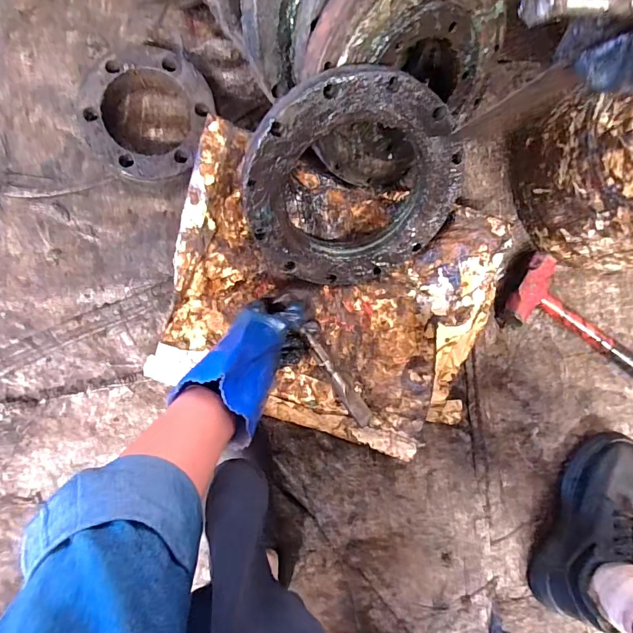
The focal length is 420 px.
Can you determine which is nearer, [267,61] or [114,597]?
[114,597]

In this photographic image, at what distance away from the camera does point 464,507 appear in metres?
0.602

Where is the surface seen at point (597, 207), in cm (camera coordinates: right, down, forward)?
(33.0, -12.9, 49.0)

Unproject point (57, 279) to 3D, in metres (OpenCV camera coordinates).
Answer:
(-0.325, -0.047, 0.523)

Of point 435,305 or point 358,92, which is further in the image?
point 435,305

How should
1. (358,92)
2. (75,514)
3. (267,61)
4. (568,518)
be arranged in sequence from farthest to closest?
(568,518)
(267,61)
(358,92)
(75,514)

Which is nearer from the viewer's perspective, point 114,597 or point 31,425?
point 114,597

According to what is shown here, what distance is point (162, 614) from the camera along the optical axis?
0.199m

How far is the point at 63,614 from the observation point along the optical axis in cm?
20.9

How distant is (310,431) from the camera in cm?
58.1

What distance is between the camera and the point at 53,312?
522 millimetres

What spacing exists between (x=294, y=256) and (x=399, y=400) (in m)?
0.240

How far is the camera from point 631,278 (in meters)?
0.640

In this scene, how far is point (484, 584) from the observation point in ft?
1.985

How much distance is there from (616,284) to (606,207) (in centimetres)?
21.3

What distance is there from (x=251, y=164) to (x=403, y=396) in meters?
0.350

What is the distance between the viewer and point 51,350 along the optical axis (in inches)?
20.66

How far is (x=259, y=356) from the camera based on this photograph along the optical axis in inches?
16.58

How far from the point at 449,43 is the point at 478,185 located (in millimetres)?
204

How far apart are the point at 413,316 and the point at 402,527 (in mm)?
297

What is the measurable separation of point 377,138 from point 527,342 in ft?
1.222

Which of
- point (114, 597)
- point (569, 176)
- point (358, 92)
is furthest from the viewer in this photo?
point (569, 176)

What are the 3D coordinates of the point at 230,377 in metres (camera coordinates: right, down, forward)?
(-0.077, 0.055, 0.373)
